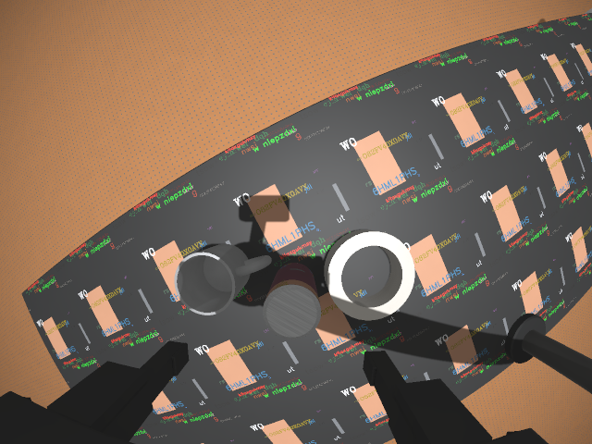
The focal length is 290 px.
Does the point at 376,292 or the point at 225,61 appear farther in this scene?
the point at 225,61

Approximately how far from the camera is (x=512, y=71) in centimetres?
37.4

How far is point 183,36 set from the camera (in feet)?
3.551

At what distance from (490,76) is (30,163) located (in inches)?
75.13

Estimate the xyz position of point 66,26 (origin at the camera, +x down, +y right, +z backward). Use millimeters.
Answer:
(-1166, -1370, -1088)

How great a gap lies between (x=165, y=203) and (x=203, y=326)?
183 millimetres

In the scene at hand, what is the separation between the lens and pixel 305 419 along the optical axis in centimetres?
39.0

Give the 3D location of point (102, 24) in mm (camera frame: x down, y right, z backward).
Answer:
(-1064, -1044, -1086)

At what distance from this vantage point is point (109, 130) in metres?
1.094

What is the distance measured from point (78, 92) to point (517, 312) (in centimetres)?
182.0

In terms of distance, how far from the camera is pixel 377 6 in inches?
42.02

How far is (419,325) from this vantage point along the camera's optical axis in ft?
1.262

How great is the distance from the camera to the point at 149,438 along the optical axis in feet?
1.297

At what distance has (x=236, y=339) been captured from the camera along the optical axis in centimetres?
38.9

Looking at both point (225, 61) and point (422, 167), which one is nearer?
point (422, 167)

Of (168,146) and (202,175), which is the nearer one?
(202,175)

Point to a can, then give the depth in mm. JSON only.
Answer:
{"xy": [292, 302], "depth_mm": 252}

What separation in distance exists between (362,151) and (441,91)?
0.168 meters

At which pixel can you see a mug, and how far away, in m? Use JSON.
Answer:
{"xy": [213, 279], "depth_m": 0.383}
